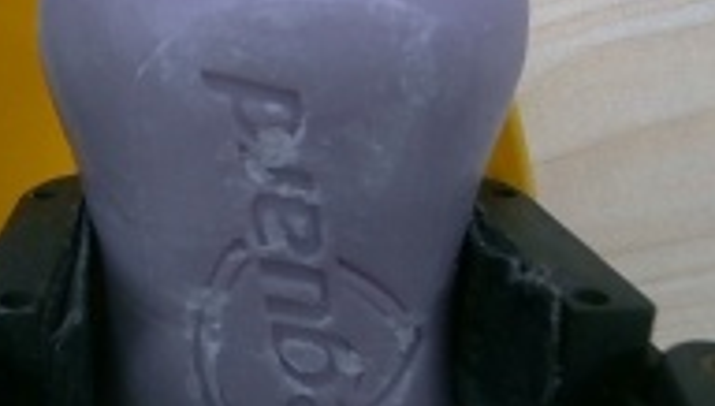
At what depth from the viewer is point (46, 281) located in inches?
2.62

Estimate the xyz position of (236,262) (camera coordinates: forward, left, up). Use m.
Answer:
(0.066, 0.010, -0.005)

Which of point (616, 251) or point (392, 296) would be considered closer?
point (392, 296)

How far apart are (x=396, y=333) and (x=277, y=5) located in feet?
0.096

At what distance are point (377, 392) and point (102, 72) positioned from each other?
3.6 centimetres

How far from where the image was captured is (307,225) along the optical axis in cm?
6.6

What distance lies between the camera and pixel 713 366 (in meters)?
0.072

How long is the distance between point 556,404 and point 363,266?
2.0 centimetres

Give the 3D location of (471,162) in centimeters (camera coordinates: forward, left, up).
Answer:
(7.3, -0.9, 0.4)

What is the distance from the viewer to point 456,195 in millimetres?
72

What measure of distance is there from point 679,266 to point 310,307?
0.388ft

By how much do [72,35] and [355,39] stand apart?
0.078 feet

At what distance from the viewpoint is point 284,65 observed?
0.062 m

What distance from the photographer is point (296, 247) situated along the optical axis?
0.066 m

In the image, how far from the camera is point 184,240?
0.215 ft

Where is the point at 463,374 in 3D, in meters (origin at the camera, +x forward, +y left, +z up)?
(0.084, -0.010, -0.017)

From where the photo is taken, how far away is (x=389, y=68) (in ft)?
0.209

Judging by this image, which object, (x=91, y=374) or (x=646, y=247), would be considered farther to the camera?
(x=646, y=247)

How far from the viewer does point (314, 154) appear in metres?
0.064

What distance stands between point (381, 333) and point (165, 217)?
0.068 ft
